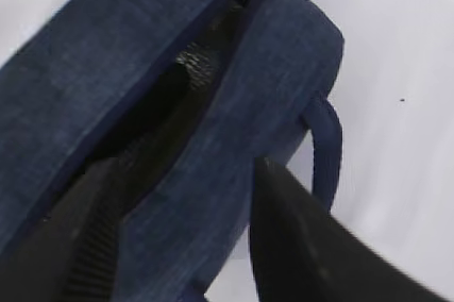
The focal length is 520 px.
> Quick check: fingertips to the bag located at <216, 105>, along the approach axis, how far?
121 millimetres.
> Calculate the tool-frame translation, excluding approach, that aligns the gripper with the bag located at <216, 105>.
Right 17 millimetres, down 37 millimetres.
